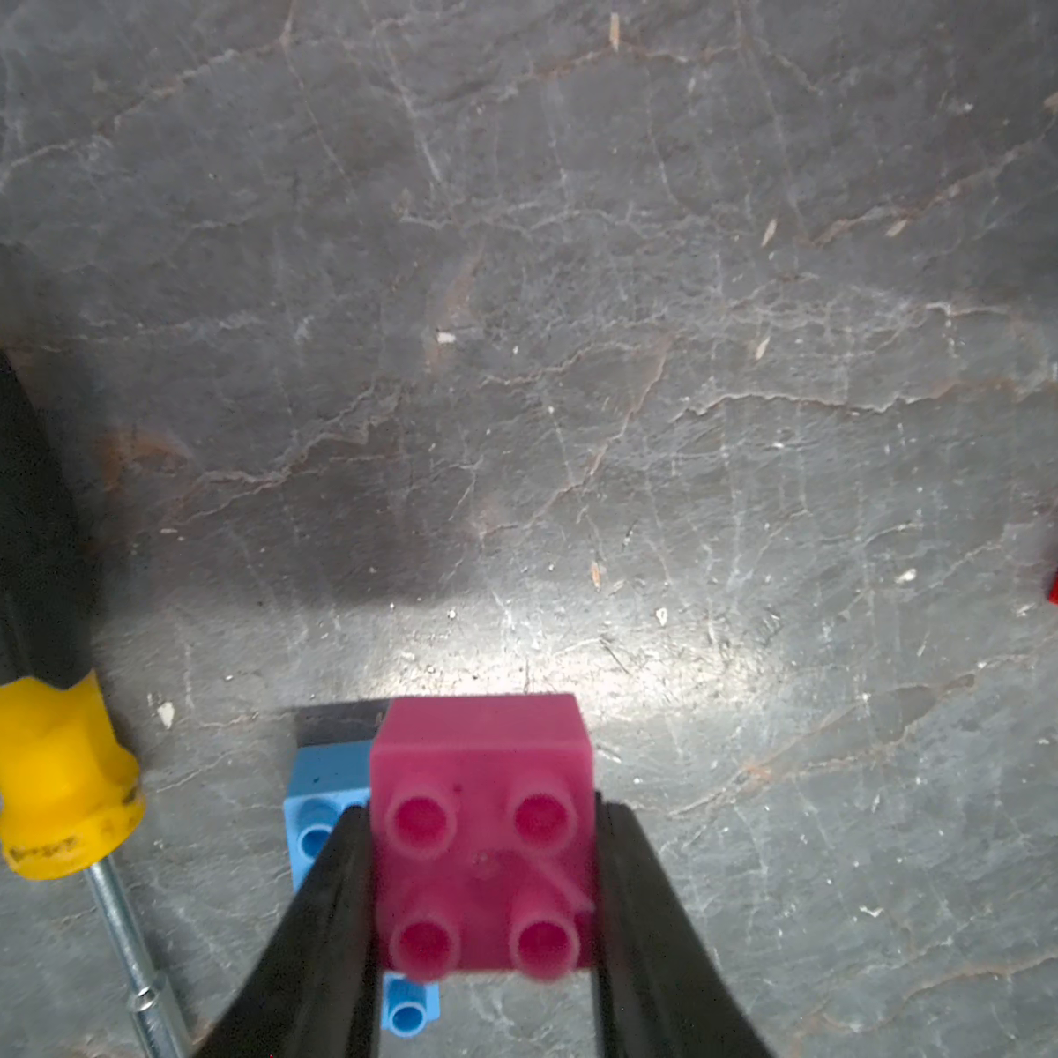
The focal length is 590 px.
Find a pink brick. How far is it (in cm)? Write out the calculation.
Position in the image: (480, 765)
Opposite edges: (375, 841), (593, 836)
Apparent size = √((593 - 375)² + (841 - 836)²) = 218 px
Actual size ≈ 3.1 cm
Distance from the camera = focal length · actual size / apparent size = 590 · 3.1 / 218 = 8.4 cm
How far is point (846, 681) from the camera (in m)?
0.166
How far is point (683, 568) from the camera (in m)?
0.153
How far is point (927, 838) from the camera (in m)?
0.181
